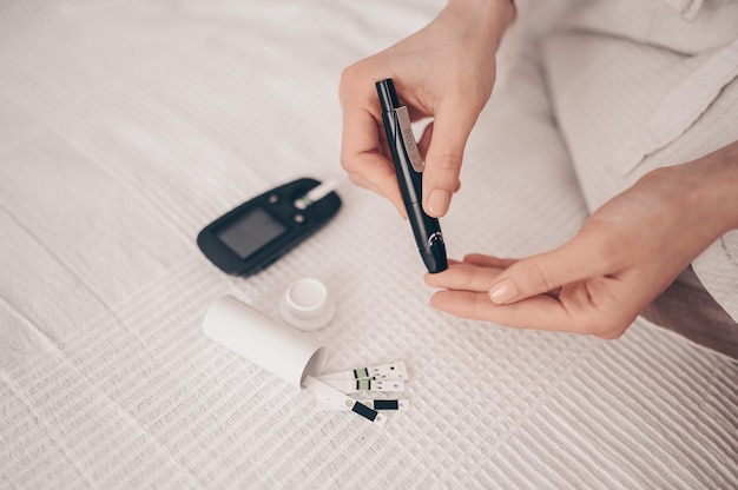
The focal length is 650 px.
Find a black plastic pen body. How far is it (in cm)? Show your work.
Position in the image: (412, 180)
Edges: (381, 81), (437, 270)
Span in pixels = sqrt((437 - 381)**2 + (270 - 81)**2) = 197 px
Actual span ~ 9.4 cm
Depth = focal length * actual span / span in pixels = 650 * 9.4 / 197 = 31.0 cm
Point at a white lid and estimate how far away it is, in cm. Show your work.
Position in the image: (307, 305)
Edges: (283, 297), (334, 313)
Span in pixels = sqrt((334 - 283)**2 + (313 - 297)**2) = 53 px
Actual span ~ 2.6 cm
Depth = focal length * actual span / span in pixels = 650 * 2.6 / 53 = 31.9 cm
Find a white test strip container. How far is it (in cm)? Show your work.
Position in the image: (263, 340)
Edges: (208, 311), (320, 370)
Span in pixels = sqrt((320 - 208)**2 + (370 - 311)**2) = 127 px
Actual span ~ 5.8 cm
Depth = focal length * actual span / span in pixels = 650 * 5.8 / 127 = 29.7 cm
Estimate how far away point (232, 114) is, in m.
0.409
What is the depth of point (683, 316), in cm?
32.3
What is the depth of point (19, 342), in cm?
29.9
